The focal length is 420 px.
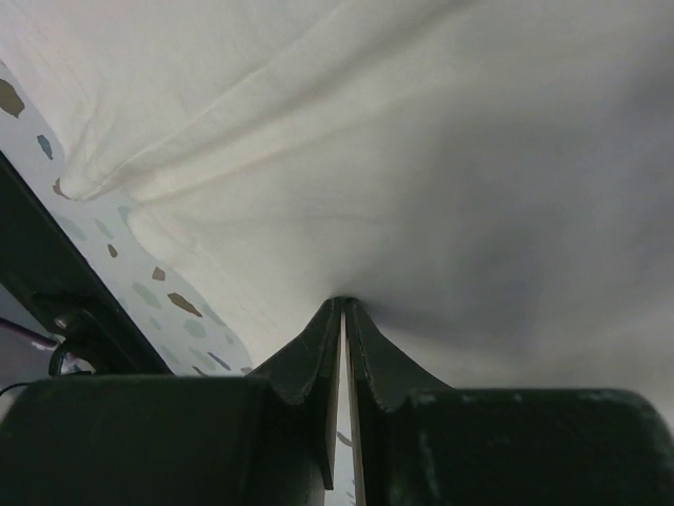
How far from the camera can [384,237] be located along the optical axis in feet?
0.399

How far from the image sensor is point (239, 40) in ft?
0.338

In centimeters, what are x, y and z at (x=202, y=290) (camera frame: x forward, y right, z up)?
(18.5, -6.4, -1.4)

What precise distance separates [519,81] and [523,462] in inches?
3.03

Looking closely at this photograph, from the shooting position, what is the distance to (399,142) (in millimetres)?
102

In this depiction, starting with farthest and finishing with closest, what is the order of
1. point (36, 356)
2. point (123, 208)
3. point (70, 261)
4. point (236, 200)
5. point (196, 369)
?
point (36, 356) > point (196, 369) > point (70, 261) > point (123, 208) > point (236, 200)

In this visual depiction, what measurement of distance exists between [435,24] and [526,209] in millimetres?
46

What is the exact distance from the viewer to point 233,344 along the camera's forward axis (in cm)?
21.4

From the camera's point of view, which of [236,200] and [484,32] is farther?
[236,200]

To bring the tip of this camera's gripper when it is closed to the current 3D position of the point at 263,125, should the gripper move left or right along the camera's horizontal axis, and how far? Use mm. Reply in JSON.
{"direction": "left", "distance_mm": 22}

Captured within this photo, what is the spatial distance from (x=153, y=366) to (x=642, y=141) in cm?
29.0

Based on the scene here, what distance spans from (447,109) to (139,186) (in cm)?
12.2

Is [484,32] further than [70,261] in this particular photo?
No

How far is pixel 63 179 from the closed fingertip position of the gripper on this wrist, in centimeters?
13.5

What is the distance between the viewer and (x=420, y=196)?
10.8 cm

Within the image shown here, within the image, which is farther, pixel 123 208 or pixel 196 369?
pixel 196 369

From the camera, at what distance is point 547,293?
0.365ft

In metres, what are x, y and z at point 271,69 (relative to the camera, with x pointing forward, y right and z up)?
(0.102, -0.018, 0.047)

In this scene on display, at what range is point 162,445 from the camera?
3.1 cm

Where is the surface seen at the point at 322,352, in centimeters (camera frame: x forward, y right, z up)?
(9.5, -0.5, -2.1)

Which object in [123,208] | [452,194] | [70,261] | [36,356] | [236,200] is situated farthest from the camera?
[36,356]

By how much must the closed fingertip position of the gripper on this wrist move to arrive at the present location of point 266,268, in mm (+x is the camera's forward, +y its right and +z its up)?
(5, -28, 15)

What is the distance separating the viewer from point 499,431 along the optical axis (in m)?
0.031

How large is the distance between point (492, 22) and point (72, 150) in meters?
0.160

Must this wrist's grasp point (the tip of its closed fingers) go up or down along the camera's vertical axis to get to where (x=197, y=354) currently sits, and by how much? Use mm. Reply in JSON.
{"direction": "down", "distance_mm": 38}

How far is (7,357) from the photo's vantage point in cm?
32.5

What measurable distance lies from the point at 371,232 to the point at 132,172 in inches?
3.76
